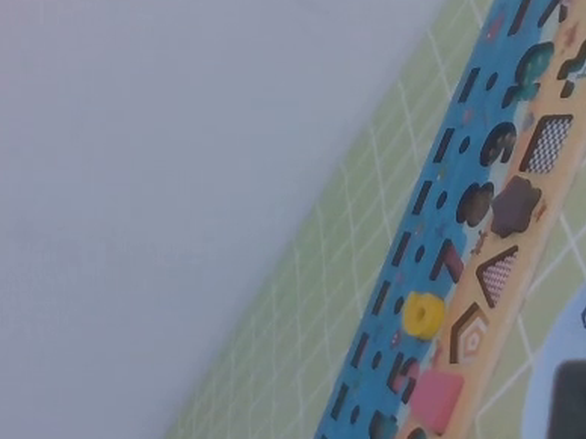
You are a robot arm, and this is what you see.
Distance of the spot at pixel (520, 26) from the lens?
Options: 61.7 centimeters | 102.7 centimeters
61.7 centimeters
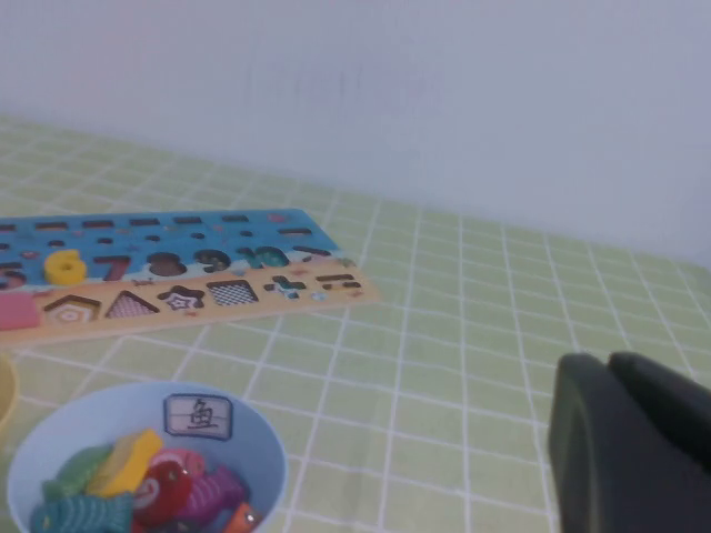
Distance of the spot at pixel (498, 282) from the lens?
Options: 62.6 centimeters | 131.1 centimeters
62.6 centimeters
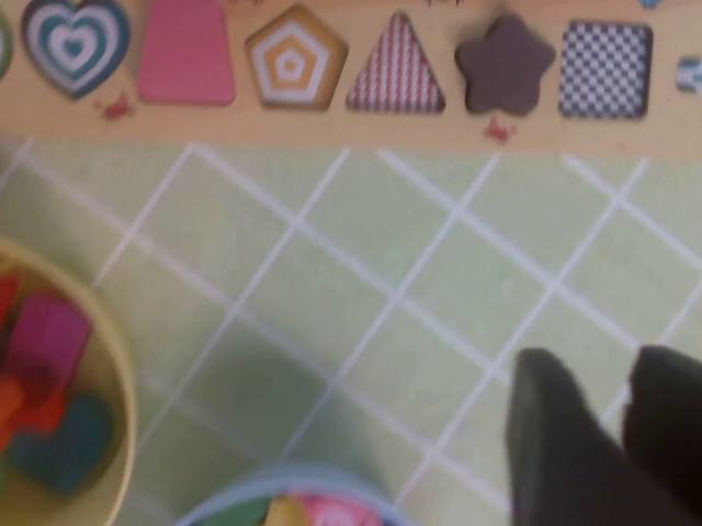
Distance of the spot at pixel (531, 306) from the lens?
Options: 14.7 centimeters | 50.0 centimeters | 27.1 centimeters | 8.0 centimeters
27.1 centimeters
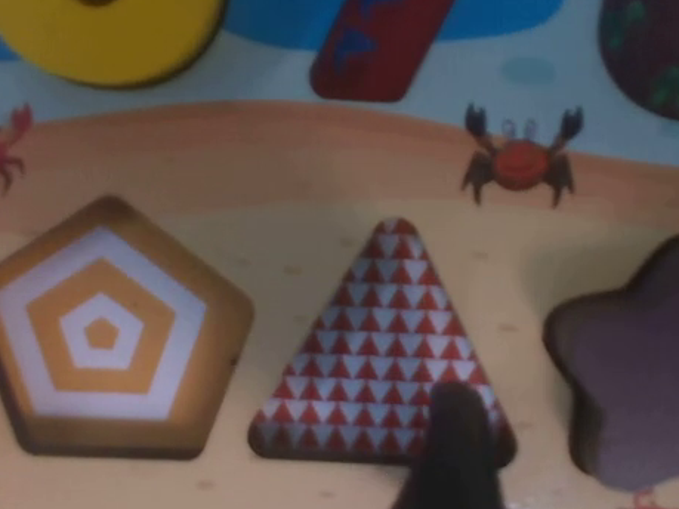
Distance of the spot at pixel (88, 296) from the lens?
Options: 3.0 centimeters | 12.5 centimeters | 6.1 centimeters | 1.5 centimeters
12.5 centimeters
